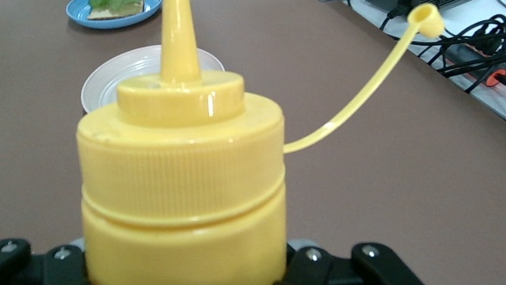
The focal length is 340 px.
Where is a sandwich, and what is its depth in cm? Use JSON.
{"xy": [114, 1], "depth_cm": 69.0}
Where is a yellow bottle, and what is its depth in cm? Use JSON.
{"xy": [183, 157], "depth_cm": 8.4}
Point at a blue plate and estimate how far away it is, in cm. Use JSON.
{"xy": [77, 10], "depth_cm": 70.3}
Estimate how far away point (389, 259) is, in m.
0.099
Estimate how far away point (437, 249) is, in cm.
29.3
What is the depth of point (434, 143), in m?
0.390
